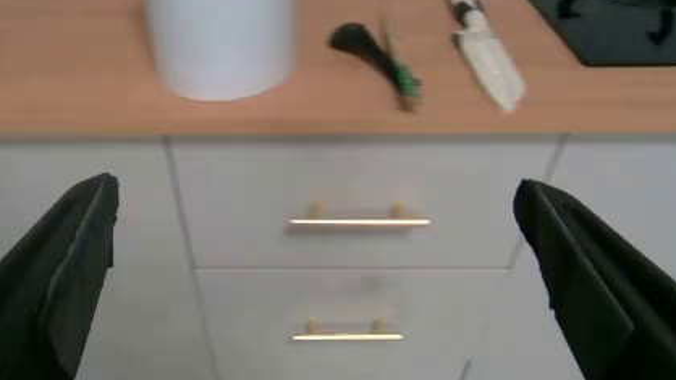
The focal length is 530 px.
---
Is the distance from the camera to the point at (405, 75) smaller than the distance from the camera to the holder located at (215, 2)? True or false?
False
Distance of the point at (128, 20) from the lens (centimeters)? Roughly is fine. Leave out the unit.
59
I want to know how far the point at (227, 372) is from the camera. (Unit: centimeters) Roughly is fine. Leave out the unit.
76
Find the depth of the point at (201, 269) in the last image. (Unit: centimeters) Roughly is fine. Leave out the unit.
59
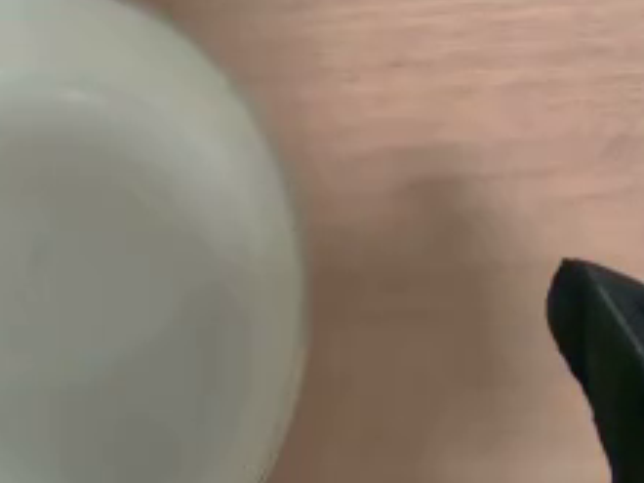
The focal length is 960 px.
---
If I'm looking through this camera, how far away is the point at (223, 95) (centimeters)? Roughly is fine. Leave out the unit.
19
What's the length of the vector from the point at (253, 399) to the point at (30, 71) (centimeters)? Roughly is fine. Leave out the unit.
8
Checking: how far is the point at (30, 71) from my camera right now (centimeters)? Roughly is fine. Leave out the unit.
20
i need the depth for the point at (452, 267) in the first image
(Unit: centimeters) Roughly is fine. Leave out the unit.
62
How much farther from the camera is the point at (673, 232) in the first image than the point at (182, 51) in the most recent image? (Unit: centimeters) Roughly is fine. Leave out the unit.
41
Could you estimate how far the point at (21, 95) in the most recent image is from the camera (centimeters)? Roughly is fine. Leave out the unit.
20
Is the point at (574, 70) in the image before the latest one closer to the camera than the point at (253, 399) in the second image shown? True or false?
False
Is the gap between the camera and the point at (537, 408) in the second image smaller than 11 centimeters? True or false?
False
